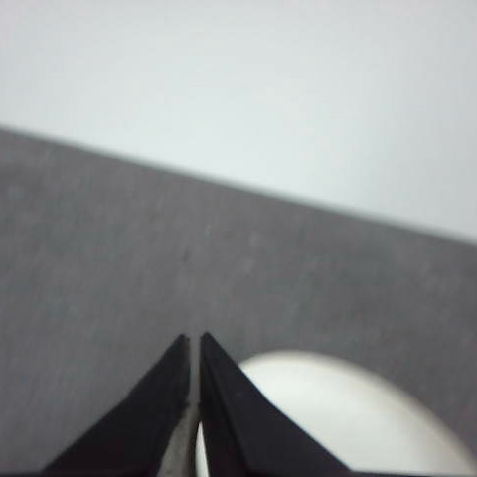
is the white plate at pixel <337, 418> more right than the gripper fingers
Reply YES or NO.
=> YES
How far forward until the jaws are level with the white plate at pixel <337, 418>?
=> ~0.185 m
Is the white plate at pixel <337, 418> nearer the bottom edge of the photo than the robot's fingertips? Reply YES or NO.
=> YES
